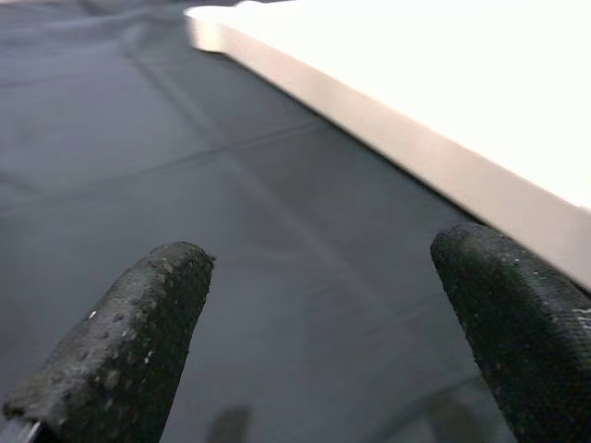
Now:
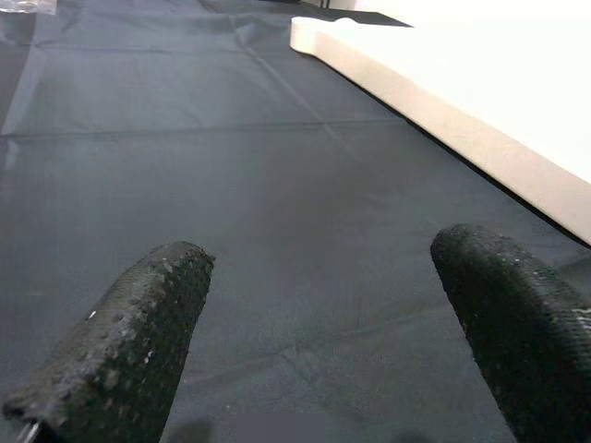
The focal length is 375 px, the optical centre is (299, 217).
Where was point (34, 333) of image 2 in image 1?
out of view
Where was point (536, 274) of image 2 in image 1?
on the gripper
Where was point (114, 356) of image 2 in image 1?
on the gripper
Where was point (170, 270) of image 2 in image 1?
on the gripper
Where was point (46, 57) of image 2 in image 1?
out of view
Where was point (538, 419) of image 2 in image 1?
on the gripper
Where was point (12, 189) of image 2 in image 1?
out of view
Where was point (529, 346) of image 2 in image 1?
on the gripper
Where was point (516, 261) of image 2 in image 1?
on the gripper
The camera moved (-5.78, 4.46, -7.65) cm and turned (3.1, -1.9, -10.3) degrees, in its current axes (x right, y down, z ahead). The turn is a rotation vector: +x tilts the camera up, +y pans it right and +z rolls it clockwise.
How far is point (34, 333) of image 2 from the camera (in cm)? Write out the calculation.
Match in image 1: out of view, so can't triangulate
Depth by eye ≈ 14.8 cm
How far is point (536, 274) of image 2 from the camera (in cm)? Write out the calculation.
Match in image 1: it moves with the camera, so can't triangulate
Depth by eye ≈ 7.1 cm
